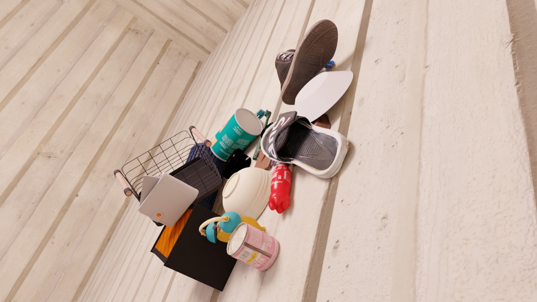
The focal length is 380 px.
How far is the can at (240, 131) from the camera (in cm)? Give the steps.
Edges: (214, 154), (255, 115)
Real span across the line of sight ≈ 17.5 cm
Apparent span = √((255 - 214)² + (154 - 115)²) = 57 px
Depth = focal length · real span / apparent span = 380 · 17.5 / 57 = 116.7 cm
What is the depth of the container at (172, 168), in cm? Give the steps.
Edges: (124, 193), (210, 143)
Real span across the line of sight ≈ 26.5 cm
Apparent span = √((210 - 124)² + (193 - 143)²) = 99 px
Depth = focal length · real span / apparent span = 380 · 26.5 / 99 = 101.7 cm
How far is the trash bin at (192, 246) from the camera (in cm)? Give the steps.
Edges: (163, 226), (236, 261)
Real span across the line of sight ≈ 18.7 cm
Apparent span = √((236 - 163)² + (261 - 226)²) = 81 px
Depth = focal length · real span / apparent span = 380 · 18.7 / 81 = 87.7 cm
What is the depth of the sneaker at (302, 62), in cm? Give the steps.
Edges: (336, 27), (281, 95)
Real span across the line of sight ≈ 21.7 cm
Apparent span = √((336 - 281)² + (95 - 27)²) = 87 px
Depth = focal length · real span / apparent span = 380 · 21.7 / 87 = 94.8 cm
